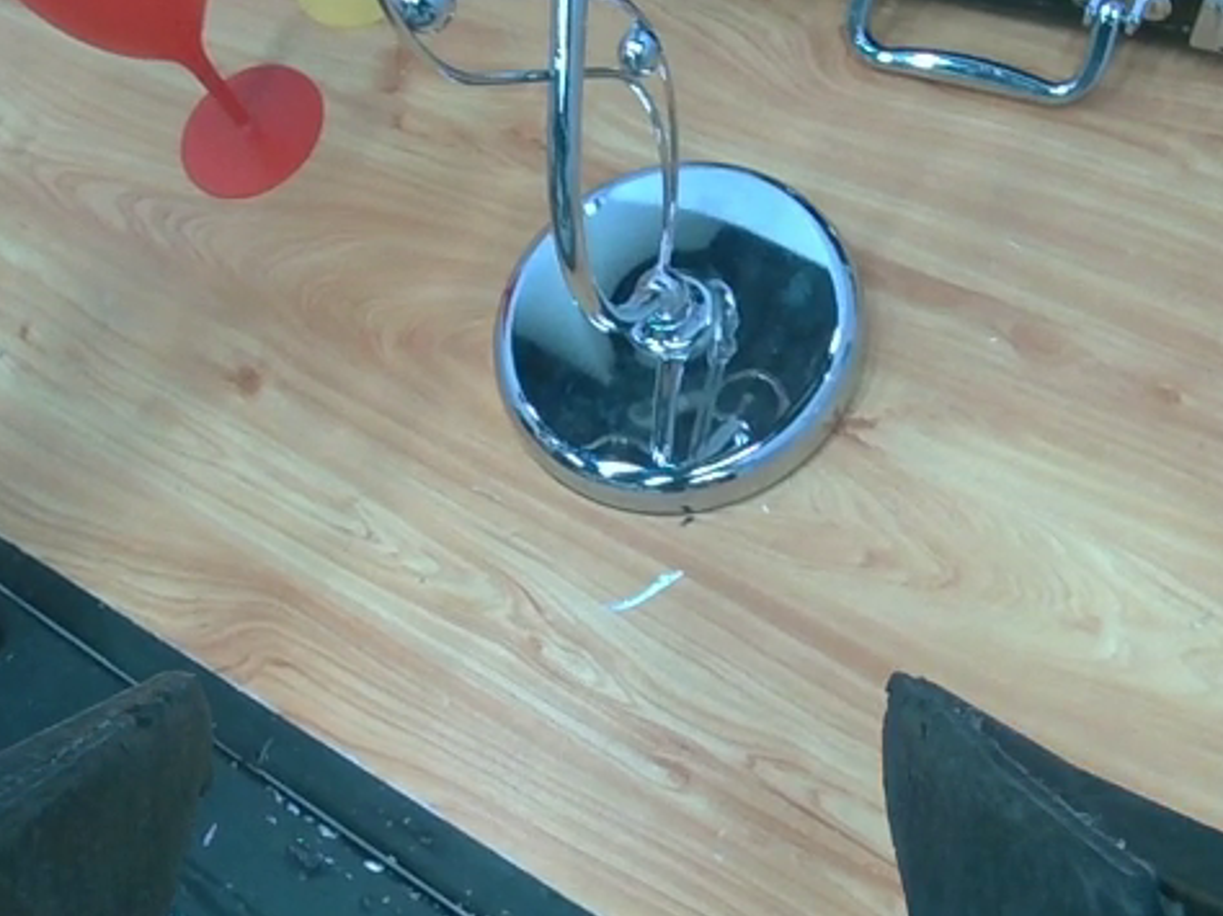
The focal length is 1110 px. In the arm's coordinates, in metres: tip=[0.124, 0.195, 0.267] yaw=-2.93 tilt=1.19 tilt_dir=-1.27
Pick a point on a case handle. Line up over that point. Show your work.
Case handle: pixel (932, 65)
Spot straight below the gripper: (738, 833)
Offset right in the image ≈ 0.094 m
Offset up in the image ≈ 0.298 m
Image right, in the arm's axes = (cos(yaw), sin(yaw)) = (cos(-2.93), sin(-2.93)) = (-0.978, -0.210)
Image up, in the arm's axes = (-sin(yaw), cos(yaw)) = (0.210, -0.978)
Move = offset right × image right + offset up × image up = 0.094 × (-0.978, -0.210) + 0.298 × (0.210, -0.978) = (-0.029, -0.311) m
Target = tip + move = (0.124, 0.195) + (-0.029, -0.311) = (0.095, -0.116) m
Length of the move = √((-0.029)² + (-0.311)²) = 0.312 m
Already lined up (within 0.02 m)? 0.312 ≥ 0.02, so no
